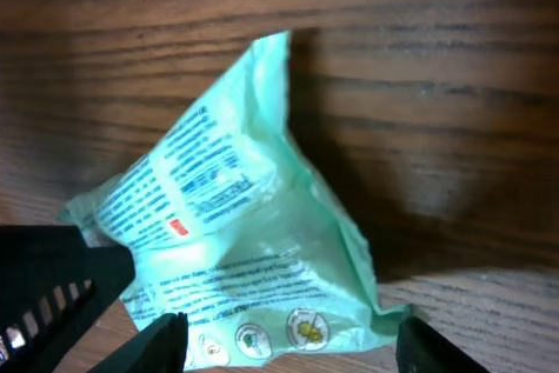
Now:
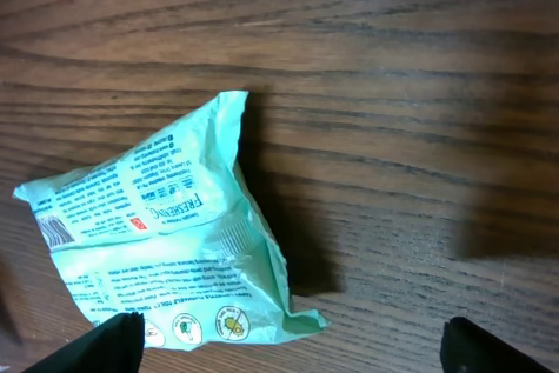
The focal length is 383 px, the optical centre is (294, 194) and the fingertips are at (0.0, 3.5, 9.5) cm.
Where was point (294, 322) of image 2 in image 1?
[386, 321]
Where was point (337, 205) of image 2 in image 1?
[426, 155]
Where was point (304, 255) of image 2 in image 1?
[382, 222]
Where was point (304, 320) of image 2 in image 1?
[398, 317]
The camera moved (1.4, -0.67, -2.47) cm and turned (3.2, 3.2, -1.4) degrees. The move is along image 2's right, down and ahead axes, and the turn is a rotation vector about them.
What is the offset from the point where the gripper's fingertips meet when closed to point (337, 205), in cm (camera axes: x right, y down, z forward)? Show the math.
In image 1: (426, 155)
Lens distortion: small
Without the rotation = (426, 155) rotated by (-3.2, -3.2, 1.4) degrees = (403, 180)
Disparity in x = 403 − 337 = 66 px
Pixels from centre = 403 − 294 = 109 px
Depth = (focal length × move right − pixels from centre × move ahead) / disparity = (383 × 1.4 − 109 × (-2.47)) / 66 = (536.2 − (-269.23)) / 66 = 805.43 / 66 = 12.2 cm
Right of the camera = (x − centre x) × depth / focal length = (337 − 294) × 12.2 / 383 = 1.4 cm
Down from the camera = (y − centre y) × depth / focal length = (205 − 194) × 12.2 / 383 = 0.4 cm
From the fingertips = (right, down, depth) − fingertips = (1.4, 0.4, 12.2) − (0.0, 3.5, 9.5) = (1.4, -3.1, 2.7) cm
Between the fingers? no
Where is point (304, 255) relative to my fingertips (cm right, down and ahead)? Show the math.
In image 1: (382, 222)
Lens distortion: small
Without the rotation = (382, 222) rotated by (-3.2, -3.2, 1.4) degrees = (359, 245)
Disparity in x = 359 − 304 = 55 px
Pixels from centre = 359 − 294 = 65 px
Depth = (focal length × move right − pixels from centre × move ahead) / disparity = (383 × 1.4 − 65 × (-2.47)) / 55 = (536.2 − (-160.55)) / 55 = 696.75 / 55 = 12.7 cm
Right of the camera = (x − centre x) × depth / focal length = (304 − 294) × 12.7 / 383 = 0.3 cm
Down from the camera = (y − centre y) × depth / focal length = (255 − 194) × 12.7 / 383 = 2.0 cm
From the fingertips = (right, down, depth) − fingertips = (0.3, 2.0, 12.7) − (0.0, 3.5, 9.5) = (0.3, -1.5, 3.2) cm
Between the fingers? no
